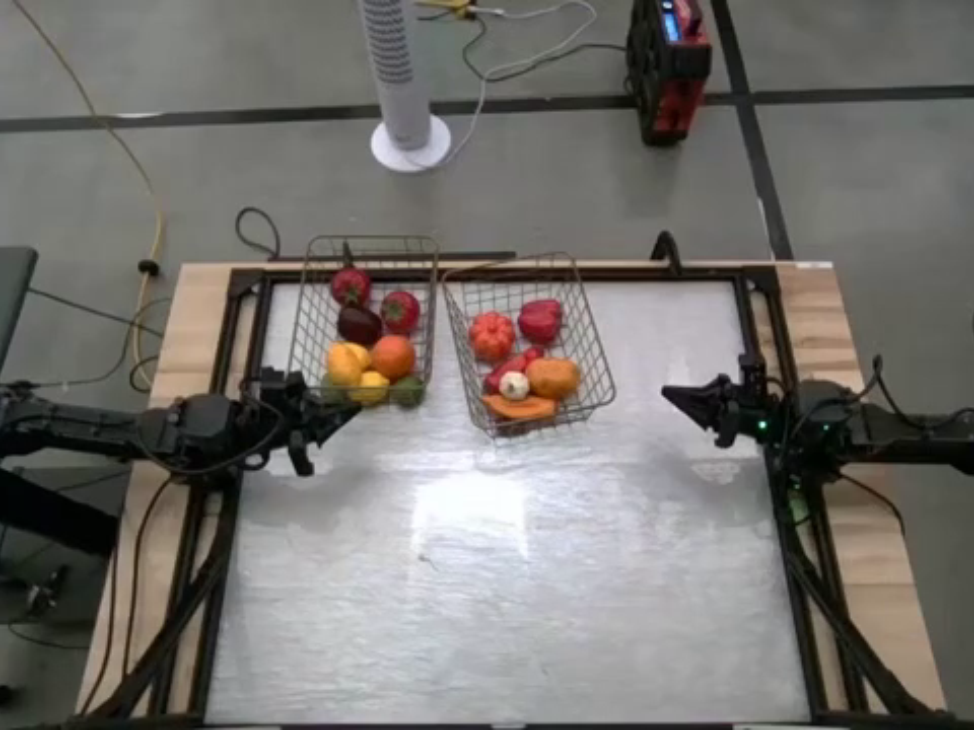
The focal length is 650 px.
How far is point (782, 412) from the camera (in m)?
0.86
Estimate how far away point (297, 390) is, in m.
0.96
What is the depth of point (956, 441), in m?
0.84
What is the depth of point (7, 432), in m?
0.83
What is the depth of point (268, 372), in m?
0.86
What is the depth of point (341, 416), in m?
0.90
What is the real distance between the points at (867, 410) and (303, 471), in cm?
74.2
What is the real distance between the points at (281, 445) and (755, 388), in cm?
63.7
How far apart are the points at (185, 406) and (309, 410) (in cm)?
15.1
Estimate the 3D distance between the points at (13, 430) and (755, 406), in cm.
96.1
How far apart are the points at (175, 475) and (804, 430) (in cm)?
85.9
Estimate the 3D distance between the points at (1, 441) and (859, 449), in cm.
111.0
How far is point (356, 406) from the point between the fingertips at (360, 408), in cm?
0.9
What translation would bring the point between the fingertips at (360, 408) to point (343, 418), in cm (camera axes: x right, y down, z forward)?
-2.0, 1.3, -1.2
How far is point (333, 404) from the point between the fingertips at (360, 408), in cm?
3.7
